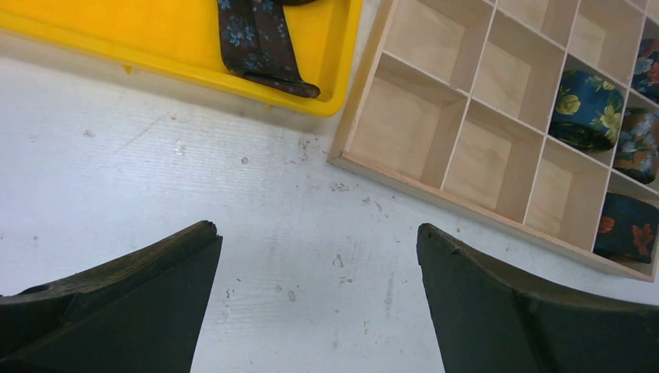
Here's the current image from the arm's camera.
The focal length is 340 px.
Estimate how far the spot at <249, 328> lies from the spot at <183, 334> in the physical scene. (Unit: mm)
236 mm
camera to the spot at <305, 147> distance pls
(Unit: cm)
35.3 cm
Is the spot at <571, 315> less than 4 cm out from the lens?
no
